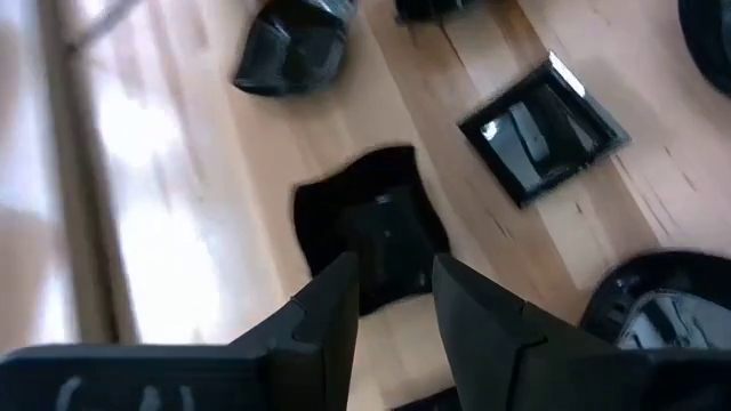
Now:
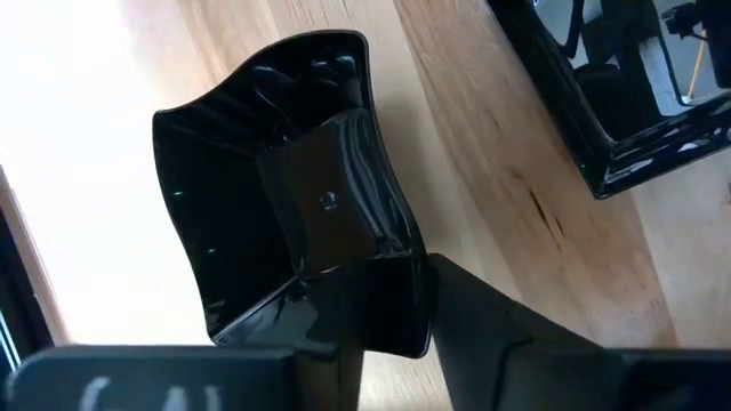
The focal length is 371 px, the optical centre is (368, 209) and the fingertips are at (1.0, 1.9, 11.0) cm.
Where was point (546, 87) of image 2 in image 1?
[495, 168]
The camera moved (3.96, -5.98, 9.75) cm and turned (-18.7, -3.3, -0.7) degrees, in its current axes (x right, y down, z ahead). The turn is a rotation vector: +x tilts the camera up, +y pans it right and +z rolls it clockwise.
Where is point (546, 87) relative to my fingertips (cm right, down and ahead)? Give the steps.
Same point in image 1: (495, 168)
Lens distortion: small
Without the rotation = (495, 168) rotated by (18.7, 3.3, 0.7) degrees = (535, 35)
Parallax in y = 35 - 87 = -52 px
Pixels from centre = 35 - 209 = -174 px
Depth = (focal length * move down - pixels from centre * move ahead) / parallax = (371 * (-5.98) - (-174) * 9.75) / (-52) = (-2218.58 - (-1696.5)) / (-52) = -522.08 / (-52) = 10.0 cm
Right of the camera = (x - centre x) * depth / focal length = (546 - 368) * 10.0 / 371 = 4.8 cm
Down from the camera = (y - centre y) * depth / focal length = (87 - 209) * 10.0 / 371 = -3.3 cm
Offset = (right, down, depth) - fingertips = (4.8, -3.3, 10.0) - (1.0, 1.9, 11.0) = (3.8, -5.2, -1.0) cm
Would the fingertips close on that exact spot? no
